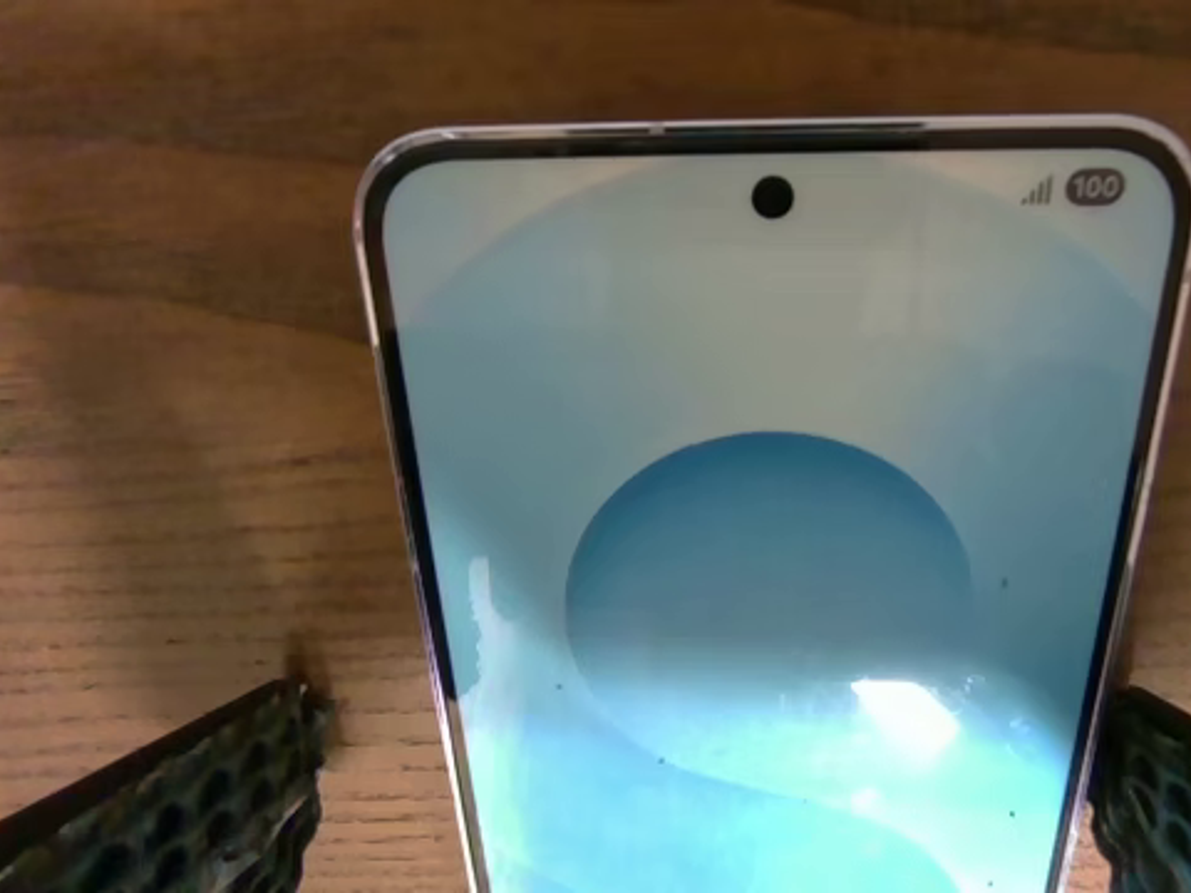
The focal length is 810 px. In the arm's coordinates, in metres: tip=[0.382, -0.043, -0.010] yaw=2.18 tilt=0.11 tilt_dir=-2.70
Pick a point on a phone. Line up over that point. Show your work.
Phone: at (777, 346)
Going straight down, the gripper lands at: (689, 733)
Gap right in the image ≈ 0.007 m
Gap up in the image ≈ 0.049 m
Image right, in the arm's axes = (cos(yaw), sin(yaw)) = (cos(2.18), sin(2.18)) = (-0.572, 0.820)
Image up, in the arm's axes = (-sin(yaw), cos(yaw)) = (-0.820, -0.572)
Move = gap right × image right + gap up × image up = 0.007 × (-0.572, 0.820) + 0.049 × (-0.820, -0.572) = (-0.044, -0.022) m
Target = tip + move = (0.382, -0.043) + (-0.044, -0.022) = (0.338, -0.065) m
Distance to move = √((-0.044)² + (-0.022)²) = 0.049 m
Lined up before moving (within 0.02 m)? 0.049 ≥ 0.02, so no
